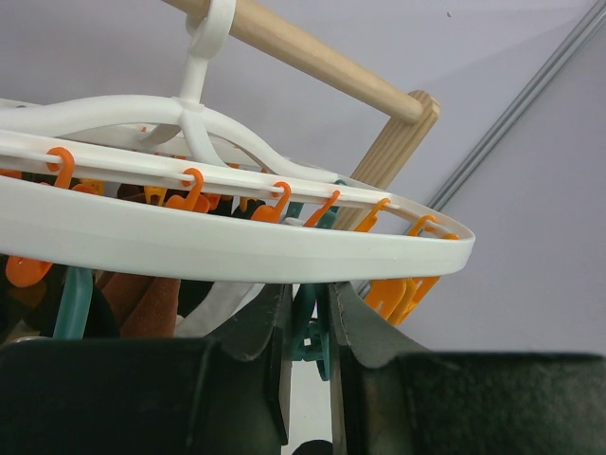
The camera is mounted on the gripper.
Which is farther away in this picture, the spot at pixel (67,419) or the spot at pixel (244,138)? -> The spot at pixel (244,138)
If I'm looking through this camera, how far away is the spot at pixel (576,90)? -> Approx. 32.8 inches
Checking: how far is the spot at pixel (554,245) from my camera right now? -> Approx. 32.0 inches
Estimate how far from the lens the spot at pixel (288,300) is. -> Approx. 4.4 inches
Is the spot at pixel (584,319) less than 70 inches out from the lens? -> Yes
